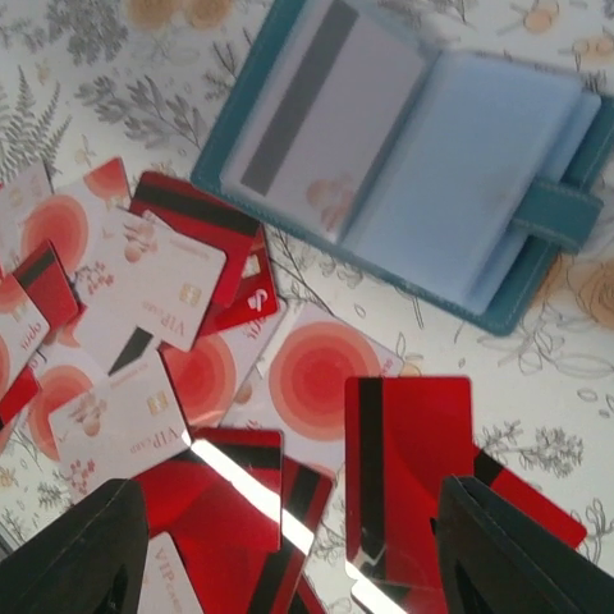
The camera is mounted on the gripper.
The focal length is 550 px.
[request] Does steering the gripper right carry it away from the white VIP card at x=119, y=425? (Y/N)
[reply] Y
[request] Robot gripper question: is the card holder at x=432, y=192 more than 200 millimetres from the fingertips in a straight line? (Y/N)
[reply] N
[request] As the frame is displayed, does the card holder at x=432, y=192 sit down or up from the white VIP card at x=119, y=425?
[reply] Up
